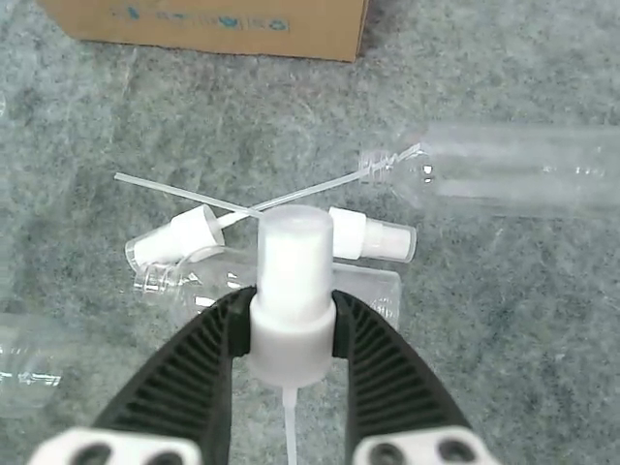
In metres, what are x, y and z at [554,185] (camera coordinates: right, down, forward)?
(0.116, -0.024, 0.215)

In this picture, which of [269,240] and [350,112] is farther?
[350,112]

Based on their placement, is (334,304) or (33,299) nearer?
(334,304)

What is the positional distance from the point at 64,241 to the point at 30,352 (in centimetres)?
5.5

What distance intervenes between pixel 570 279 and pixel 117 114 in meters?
0.240

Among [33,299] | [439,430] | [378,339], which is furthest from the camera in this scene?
[33,299]

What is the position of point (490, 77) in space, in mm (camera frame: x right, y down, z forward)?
(89, -81, 228)

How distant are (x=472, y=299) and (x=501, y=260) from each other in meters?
0.024

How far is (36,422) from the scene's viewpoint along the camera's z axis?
0.666ft

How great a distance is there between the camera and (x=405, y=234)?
0.202 meters

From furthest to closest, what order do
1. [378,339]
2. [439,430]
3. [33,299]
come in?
1. [33,299]
2. [378,339]
3. [439,430]

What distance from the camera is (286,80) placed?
23.0cm

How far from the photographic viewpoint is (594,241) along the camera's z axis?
0.210m

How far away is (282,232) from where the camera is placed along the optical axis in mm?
112

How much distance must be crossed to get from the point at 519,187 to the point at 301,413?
0.150 metres

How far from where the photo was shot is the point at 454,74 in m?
0.229

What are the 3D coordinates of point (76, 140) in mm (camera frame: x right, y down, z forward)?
(-126, -48, 228)

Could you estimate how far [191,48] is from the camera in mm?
232

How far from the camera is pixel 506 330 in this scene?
0.203 metres

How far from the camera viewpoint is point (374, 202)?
0.217 metres

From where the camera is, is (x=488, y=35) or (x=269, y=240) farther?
(x=488, y=35)

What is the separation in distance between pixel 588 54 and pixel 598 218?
8.9 cm

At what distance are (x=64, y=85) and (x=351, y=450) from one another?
9.48 inches
